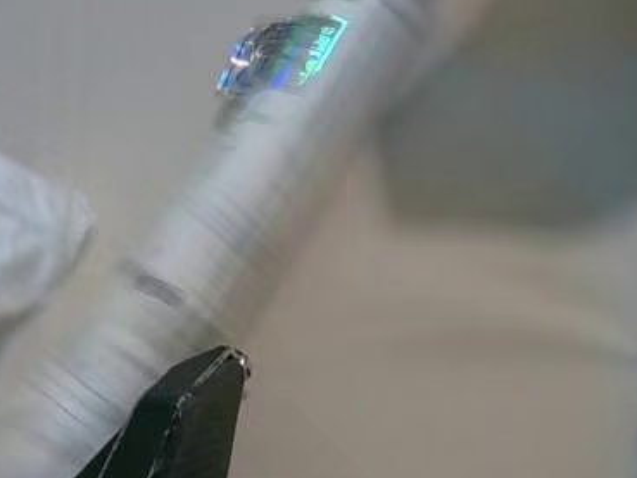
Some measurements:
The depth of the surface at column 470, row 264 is 12.4 centimeters.
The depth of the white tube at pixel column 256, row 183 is 13.9 centimeters.
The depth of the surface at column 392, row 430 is 11.4 centimeters.
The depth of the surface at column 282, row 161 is 14.1 centimeters.
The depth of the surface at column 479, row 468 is 10.7 centimeters.
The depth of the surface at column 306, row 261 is 13.2 centimeters.
